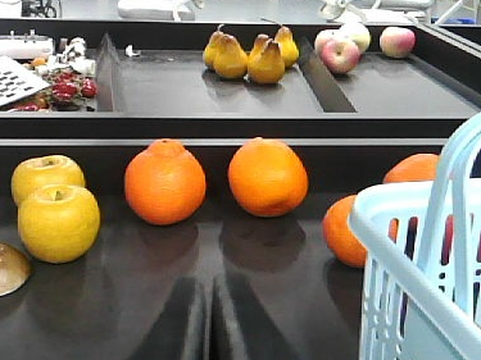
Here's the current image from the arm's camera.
**Question:** The red apple would vanish from the frame earliest under a pan in which direction, left or right?
**Answer:** left

**Question:** Suppose the red apple and a cup placed at the exact middle of the image trade positions. Which way does the red apple travel, left or right?
**Answer:** left

